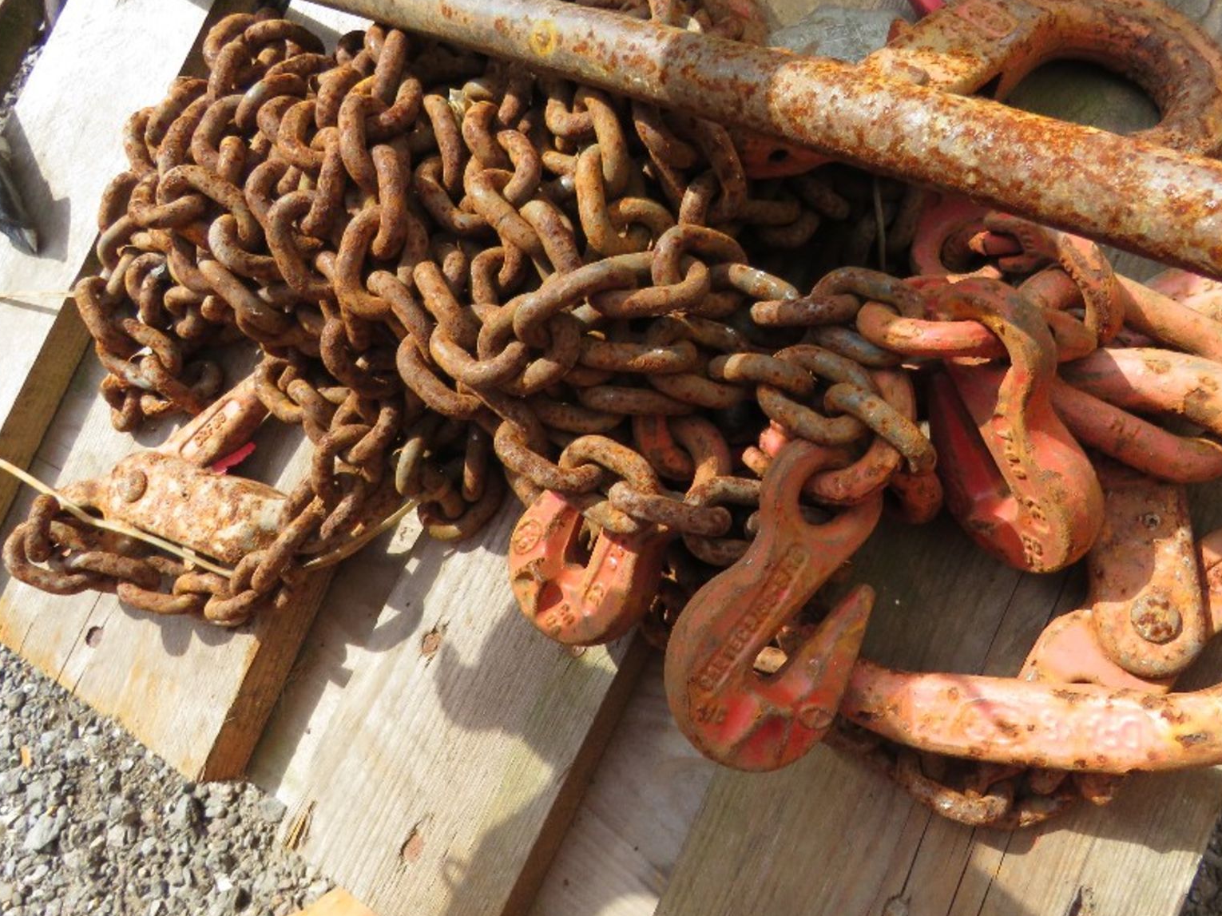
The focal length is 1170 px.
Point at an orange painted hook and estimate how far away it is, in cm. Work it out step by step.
Pixel: (756, 618)
Opposite edges: (726, 765), (827, 450)
Apparent size = √((827 − 726)² + (765 − 450)²) = 331 px
Physical size ≈ 13.4 cm
Distance = focal length × physical size ÷ apparent size = 1170 × 13.4 ÷ 331 = 47.4 cm
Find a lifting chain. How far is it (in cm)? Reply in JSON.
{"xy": [716, 390], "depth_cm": 51.0}
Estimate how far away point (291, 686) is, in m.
0.711
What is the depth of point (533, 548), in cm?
53.5
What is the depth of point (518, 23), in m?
0.550
